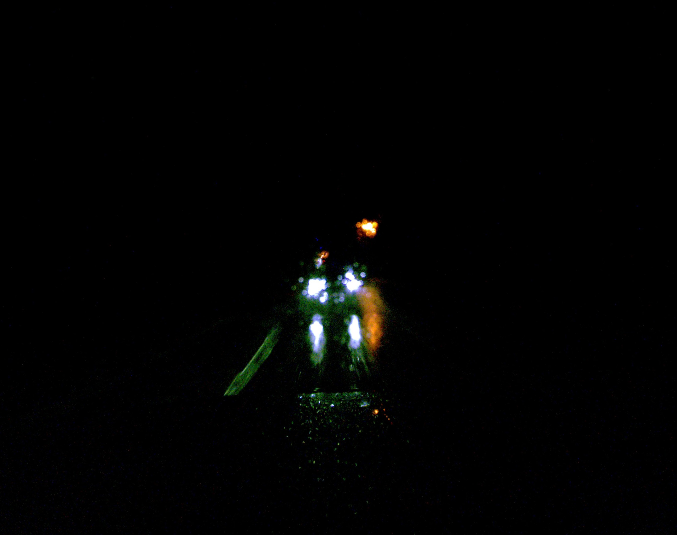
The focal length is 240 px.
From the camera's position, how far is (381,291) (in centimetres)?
1500

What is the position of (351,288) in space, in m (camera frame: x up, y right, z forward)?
(-0.76, 0.48, 9.95)

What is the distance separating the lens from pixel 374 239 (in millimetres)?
29204

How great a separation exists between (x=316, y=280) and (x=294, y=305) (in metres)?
1.71

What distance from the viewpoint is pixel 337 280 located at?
32.5ft

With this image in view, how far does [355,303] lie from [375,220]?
23.0m

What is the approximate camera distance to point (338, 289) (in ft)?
29.7

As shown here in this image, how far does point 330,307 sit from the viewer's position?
9.12m

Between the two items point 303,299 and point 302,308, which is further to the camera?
point 303,299

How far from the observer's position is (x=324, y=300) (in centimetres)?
898

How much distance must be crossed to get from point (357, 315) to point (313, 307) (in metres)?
1.85

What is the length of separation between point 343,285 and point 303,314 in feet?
6.64

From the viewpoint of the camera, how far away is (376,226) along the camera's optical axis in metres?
33.2

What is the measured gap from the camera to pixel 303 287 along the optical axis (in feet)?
66.1

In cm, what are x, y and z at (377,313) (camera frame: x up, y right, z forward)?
(-148, 128, 807)

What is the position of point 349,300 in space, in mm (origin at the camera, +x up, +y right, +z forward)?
(-1173, 380, 9114)

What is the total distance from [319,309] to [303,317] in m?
1.05

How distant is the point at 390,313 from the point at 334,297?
2193 millimetres

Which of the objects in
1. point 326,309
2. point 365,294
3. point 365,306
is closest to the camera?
point 326,309

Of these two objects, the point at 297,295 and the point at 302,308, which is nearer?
the point at 302,308

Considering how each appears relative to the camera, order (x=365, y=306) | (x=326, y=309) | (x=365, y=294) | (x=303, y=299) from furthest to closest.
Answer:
(x=365, y=294), (x=303, y=299), (x=365, y=306), (x=326, y=309)

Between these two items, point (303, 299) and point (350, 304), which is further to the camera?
point (303, 299)

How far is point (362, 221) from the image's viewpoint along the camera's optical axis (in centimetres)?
3404
